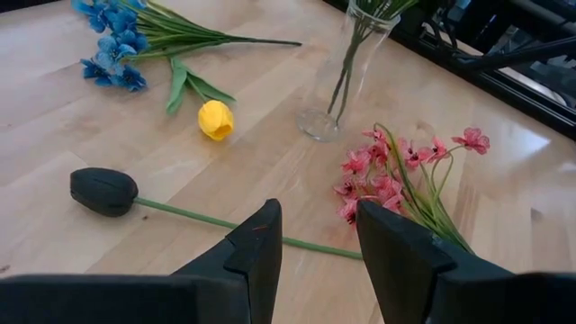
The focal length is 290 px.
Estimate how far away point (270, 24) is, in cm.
46.7
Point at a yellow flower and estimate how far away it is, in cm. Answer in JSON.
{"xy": [214, 113], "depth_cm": 27.4}
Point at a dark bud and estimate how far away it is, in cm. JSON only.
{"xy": [103, 187], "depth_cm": 20.7}
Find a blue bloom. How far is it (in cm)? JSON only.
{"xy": [94, 71], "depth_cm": 30.0}
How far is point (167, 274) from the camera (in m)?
0.211
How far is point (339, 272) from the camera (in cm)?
24.8
